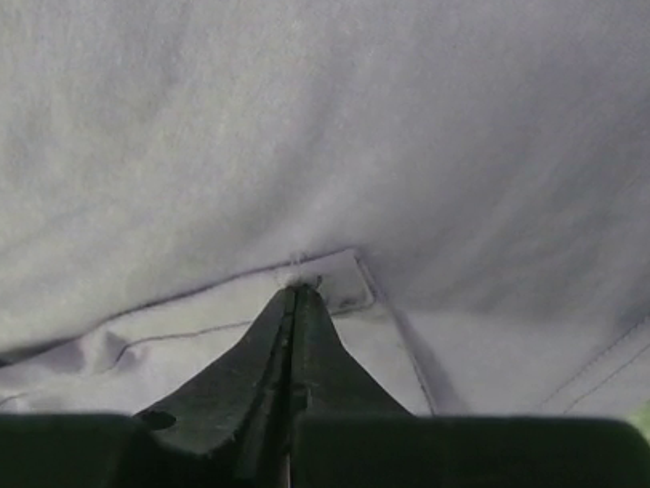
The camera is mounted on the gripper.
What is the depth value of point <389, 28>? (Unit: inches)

Close to 4.3 inches.

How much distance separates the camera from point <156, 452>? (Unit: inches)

Roughly 1.6 inches from the viewpoint.

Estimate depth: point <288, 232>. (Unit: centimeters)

Estimated at 14.4 centimeters.

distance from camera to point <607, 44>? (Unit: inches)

About 4.1 inches from the camera.

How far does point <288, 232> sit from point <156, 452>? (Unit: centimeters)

~10.6 centimeters

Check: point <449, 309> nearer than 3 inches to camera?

no

